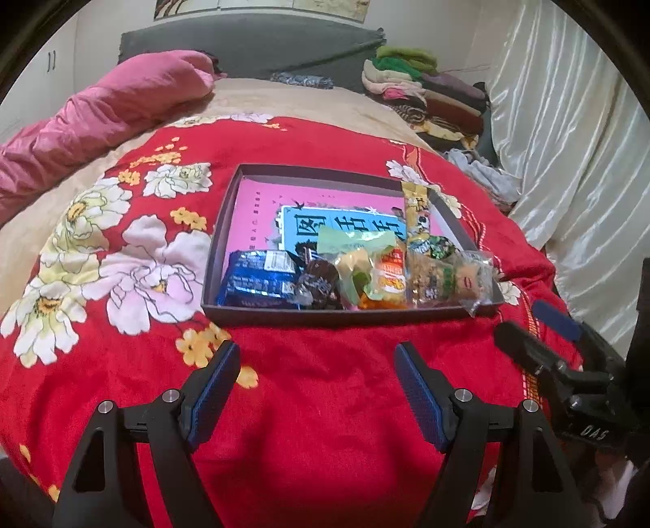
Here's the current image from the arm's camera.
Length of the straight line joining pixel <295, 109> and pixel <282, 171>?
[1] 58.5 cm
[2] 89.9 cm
1
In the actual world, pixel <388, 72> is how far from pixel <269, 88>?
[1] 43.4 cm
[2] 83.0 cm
2
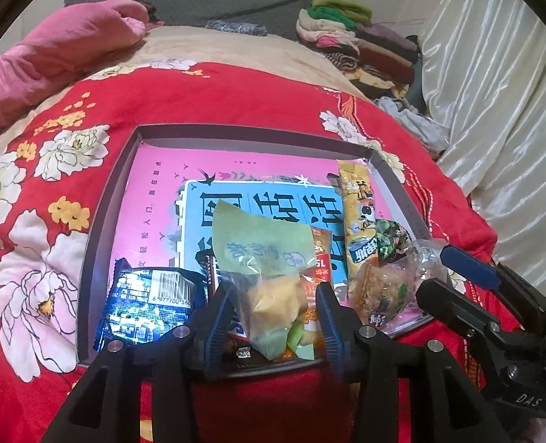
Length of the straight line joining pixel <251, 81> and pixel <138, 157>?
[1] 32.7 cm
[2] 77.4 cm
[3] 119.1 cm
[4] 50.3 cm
1
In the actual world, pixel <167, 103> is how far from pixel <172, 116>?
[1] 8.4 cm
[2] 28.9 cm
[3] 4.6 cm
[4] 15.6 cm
3
